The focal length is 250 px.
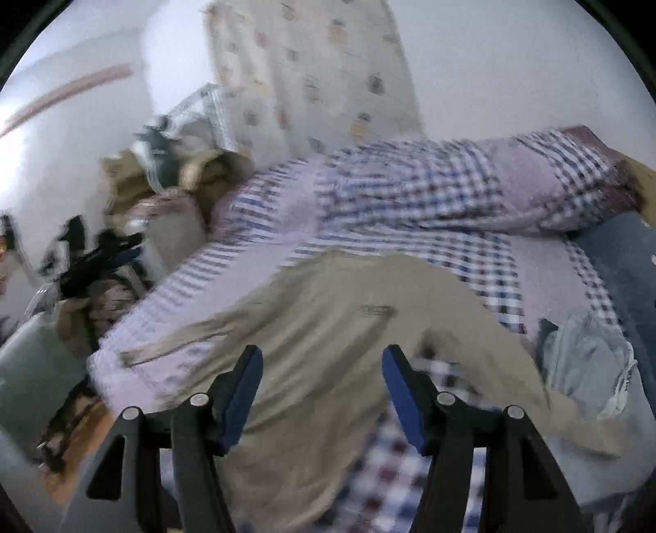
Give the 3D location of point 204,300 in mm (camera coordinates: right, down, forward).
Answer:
(-389, 51, 765)

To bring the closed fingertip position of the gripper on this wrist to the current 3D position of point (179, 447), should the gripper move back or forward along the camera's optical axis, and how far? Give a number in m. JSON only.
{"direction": "back", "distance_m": 0.077}

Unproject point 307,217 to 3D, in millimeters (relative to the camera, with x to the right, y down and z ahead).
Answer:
(-61, -255, 940)

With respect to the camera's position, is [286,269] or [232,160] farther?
[232,160]

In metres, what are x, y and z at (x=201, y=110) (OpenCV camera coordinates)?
(-0.873, -1.249, 1.337)

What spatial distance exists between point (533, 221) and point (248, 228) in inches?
44.04

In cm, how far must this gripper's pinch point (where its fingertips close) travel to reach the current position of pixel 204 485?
9.3

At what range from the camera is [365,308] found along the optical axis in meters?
0.56

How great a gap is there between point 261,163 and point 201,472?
5.609ft

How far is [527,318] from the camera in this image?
0.41 metres

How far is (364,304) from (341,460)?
0.35 metres

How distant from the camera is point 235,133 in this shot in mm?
1403

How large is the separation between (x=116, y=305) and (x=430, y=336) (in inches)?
73.75

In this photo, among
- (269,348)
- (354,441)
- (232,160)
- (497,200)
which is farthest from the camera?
(232,160)

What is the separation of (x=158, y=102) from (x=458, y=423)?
2.53 meters

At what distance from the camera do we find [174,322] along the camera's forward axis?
27.07 inches

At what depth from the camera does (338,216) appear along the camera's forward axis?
35.16 inches

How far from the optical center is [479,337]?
1.347ft

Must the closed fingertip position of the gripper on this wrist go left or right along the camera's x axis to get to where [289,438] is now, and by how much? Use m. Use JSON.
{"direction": "left", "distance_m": 0.055}

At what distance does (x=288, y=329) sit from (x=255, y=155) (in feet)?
4.43

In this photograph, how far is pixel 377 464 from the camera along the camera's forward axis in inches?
11.23

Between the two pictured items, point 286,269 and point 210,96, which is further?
point 210,96

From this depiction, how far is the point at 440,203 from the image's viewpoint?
0.71 meters

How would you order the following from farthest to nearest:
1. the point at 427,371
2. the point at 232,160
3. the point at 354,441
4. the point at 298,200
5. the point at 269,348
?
the point at 232,160 > the point at 298,200 > the point at 269,348 > the point at 427,371 > the point at 354,441

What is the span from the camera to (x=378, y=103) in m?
0.99

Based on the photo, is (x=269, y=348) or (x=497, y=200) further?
(x=497, y=200)

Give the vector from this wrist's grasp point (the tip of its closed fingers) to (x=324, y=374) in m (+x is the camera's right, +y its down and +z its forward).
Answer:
(0.001, 0.128, 0.313)
